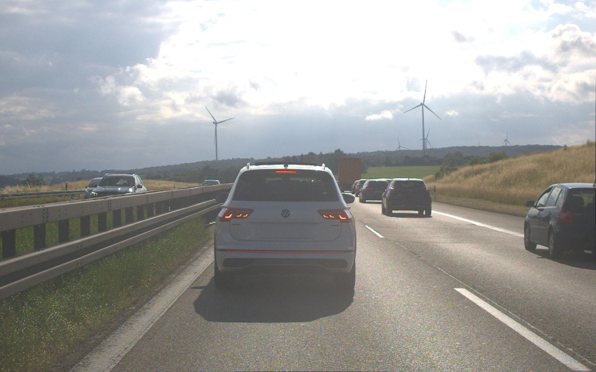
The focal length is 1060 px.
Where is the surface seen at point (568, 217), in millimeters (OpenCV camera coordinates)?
(4985, 648, 19443)

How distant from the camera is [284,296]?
43.1ft

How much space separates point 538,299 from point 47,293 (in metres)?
6.20

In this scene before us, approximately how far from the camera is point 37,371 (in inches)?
312

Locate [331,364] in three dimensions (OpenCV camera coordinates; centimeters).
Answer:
(29, 146, 858)

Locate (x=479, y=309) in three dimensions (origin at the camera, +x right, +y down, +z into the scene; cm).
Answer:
(208, 144, 1209)

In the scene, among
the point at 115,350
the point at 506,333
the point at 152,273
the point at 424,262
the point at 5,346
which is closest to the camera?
the point at 5,346

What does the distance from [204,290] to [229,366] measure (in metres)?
5.59

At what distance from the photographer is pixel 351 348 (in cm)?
925

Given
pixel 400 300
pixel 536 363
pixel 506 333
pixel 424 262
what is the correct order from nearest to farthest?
pixel 536 363 < pixel 506 333 < pixel 400 300 < pixel 424 262

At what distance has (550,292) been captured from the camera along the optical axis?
14.2 meters

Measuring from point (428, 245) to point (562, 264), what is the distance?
16.2ft

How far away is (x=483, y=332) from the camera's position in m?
10.3

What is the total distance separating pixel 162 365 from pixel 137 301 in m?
3.97

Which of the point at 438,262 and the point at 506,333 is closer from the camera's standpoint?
the point at 506,333

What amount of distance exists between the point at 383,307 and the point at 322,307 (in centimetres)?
72

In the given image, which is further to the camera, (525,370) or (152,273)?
(152,273)

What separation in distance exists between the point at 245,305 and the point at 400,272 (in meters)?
5.36

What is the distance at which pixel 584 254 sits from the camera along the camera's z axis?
64.0ft

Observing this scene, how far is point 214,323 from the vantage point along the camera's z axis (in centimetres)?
1086

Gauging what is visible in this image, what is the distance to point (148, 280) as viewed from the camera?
13.7 m

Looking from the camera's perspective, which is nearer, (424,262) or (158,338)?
(158,338)

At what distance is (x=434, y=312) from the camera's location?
12067 millimetres
